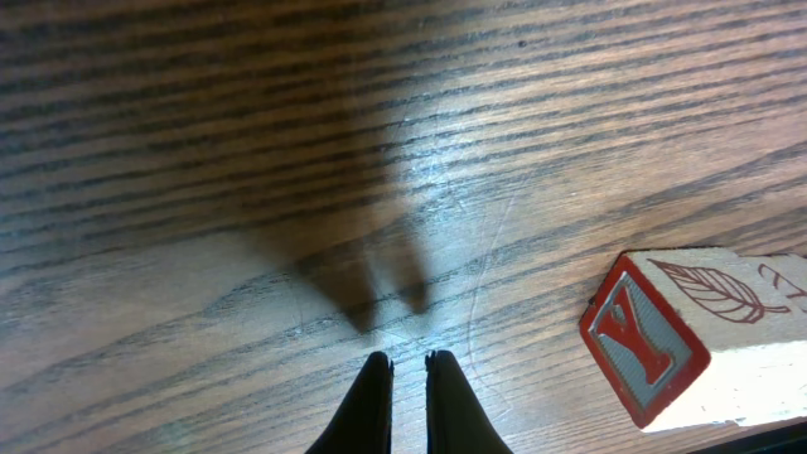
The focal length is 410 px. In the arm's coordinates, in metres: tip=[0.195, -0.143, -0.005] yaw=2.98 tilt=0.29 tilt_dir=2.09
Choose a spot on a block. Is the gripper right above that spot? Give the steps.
Block: at (694, 332)
Where the gripper would land: (394, 340)
Gap right in the image ≈ 0.055 m
Gap up in the image ≈ 0.021 m
Image right, in the arm's axes = (cos(yaw), sin(yaw)) = (cos(2.98), sin(2.98)) = (-0.987, 0.161)
Image up, in the arm's axes = (-sin(yaw), cos(yaw)) = (-0.161, -0.987)
Move = gap right * image right + gap up * image up = 0.055 * (-0.987, 0.161) + 0.021 * (-0.161, -0.987) = (-0.058, -0.012) m
Target = tip + move = (0.195, -0.143) + (-0.058, -0.012) = (0.137, -0.155) m
Distance to move = sqrt((-0.058)^2 + (-0.012)^2) = 0.059 m
Lined up (within 0.02 m)? 0.059 >= 0.02, so no
